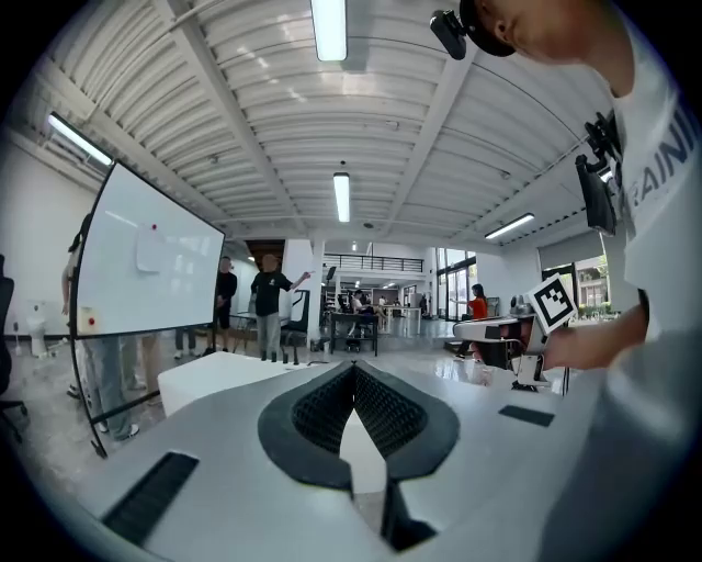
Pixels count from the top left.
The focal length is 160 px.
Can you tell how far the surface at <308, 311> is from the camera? Looks like 3.808 m.
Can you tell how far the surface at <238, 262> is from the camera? Looks like 5.056 m.
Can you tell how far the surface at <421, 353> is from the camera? Looks like 3.485 m.
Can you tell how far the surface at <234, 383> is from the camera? Looks like 0.834 m.
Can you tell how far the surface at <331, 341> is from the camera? Looks like 3.403 m.
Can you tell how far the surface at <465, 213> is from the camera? Looks like 2.824 m.
